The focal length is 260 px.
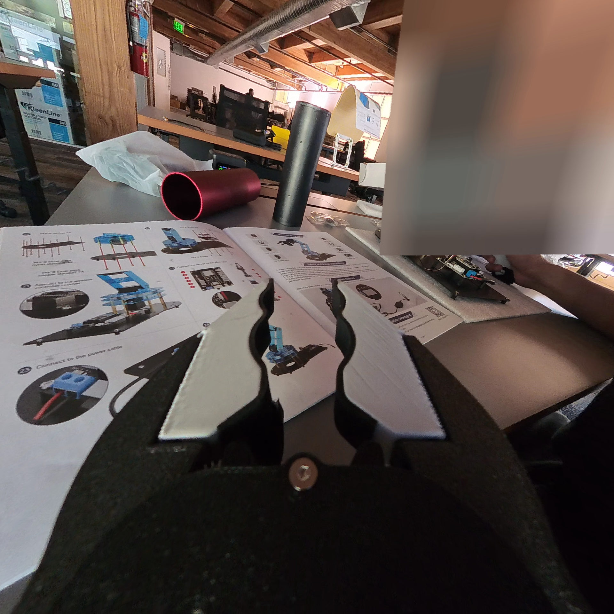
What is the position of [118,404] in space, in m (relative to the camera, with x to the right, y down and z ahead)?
(-0.098, 0.051, 0.134)

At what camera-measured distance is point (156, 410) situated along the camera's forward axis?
68 mm

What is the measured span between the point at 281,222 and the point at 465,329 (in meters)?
0.334

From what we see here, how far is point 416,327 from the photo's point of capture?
293 millimetres

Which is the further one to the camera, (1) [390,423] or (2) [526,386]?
(2) [526,386]

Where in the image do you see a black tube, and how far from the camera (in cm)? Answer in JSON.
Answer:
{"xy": [300, 166], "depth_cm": 41.4}

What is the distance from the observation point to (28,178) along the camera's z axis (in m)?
1.208

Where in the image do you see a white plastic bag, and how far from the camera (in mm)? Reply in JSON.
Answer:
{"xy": [133, 159], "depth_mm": 356}

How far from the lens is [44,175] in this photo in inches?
82.24

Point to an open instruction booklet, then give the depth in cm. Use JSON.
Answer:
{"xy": [99, 299], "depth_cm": 19.1}

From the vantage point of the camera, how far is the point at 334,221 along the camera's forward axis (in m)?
0.565

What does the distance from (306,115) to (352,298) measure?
0.387 meters

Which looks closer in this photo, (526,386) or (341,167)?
(526,386)

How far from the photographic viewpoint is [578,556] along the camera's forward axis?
7.05 inches

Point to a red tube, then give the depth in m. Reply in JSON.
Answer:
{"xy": [212, 192], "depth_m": 0.356}

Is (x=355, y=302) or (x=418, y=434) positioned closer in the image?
(x=418, y=434)

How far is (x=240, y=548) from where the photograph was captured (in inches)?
1.66

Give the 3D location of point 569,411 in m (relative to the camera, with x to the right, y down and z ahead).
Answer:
(0.275, 0.109, 0.269)

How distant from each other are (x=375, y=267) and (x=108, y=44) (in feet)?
8.310

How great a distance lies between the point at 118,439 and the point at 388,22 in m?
7.275

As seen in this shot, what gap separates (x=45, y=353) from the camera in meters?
0.146
